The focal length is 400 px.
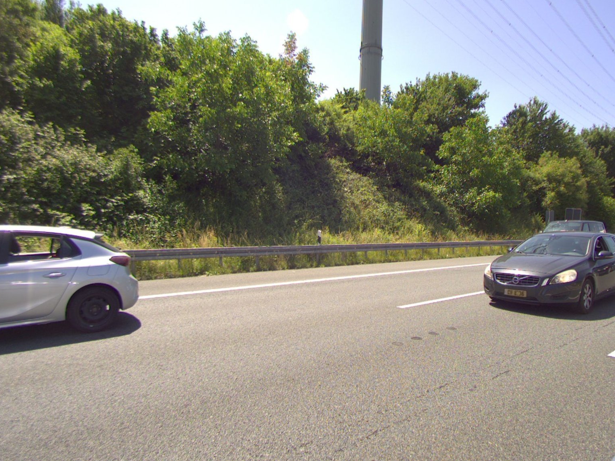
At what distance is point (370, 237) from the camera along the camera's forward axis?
800 inches

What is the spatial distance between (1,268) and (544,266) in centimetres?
813

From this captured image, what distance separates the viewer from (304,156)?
24.6 meters

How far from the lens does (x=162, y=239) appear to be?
48.1 feet

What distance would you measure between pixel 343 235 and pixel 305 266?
16.5 ft

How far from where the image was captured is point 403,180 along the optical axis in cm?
2817

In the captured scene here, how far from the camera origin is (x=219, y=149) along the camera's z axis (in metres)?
19.6

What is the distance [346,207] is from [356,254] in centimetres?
531

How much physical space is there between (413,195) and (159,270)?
2073cm

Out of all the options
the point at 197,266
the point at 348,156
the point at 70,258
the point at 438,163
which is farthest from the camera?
the point at 438,163

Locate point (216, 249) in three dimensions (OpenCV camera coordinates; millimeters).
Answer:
(-2920, 586, 13092)

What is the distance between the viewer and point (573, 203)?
37.7 metres

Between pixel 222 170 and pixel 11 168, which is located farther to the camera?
pixel 222 170

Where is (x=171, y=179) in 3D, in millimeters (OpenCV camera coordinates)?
(-6328, -2284, 19049)

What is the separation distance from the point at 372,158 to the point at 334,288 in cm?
2077

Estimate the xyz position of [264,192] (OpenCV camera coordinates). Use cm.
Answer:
(-224, -196, 2130)

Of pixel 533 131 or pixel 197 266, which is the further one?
pixel 533 131

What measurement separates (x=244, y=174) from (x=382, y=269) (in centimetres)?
806

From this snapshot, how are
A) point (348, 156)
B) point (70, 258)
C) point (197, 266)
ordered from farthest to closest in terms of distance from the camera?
point (348, 156) → point (197, 266) → point (70, 258)

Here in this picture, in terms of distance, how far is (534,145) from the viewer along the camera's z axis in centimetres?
4937

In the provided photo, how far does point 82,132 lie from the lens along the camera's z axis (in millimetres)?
15362

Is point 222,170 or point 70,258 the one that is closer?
point 70,258

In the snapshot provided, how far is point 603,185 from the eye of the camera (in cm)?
5516
